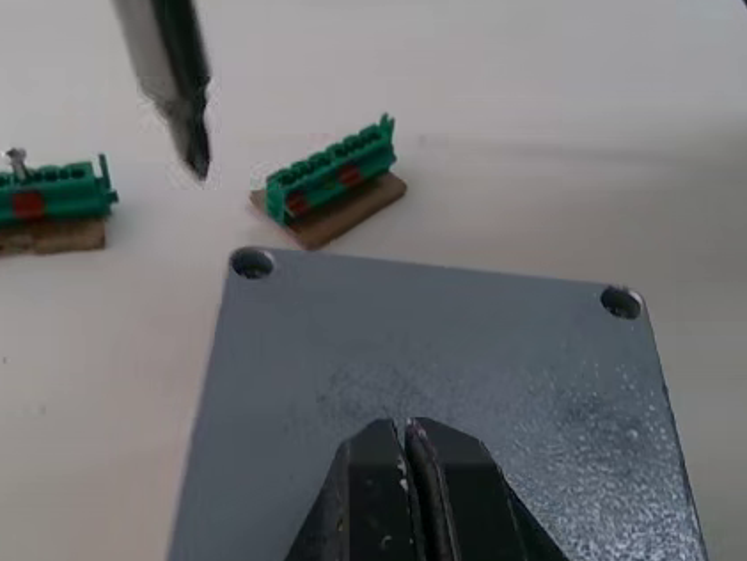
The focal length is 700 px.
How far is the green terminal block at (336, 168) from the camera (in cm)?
21.5
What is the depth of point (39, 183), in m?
0.193
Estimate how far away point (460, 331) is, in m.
0.126
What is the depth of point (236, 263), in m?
0.133
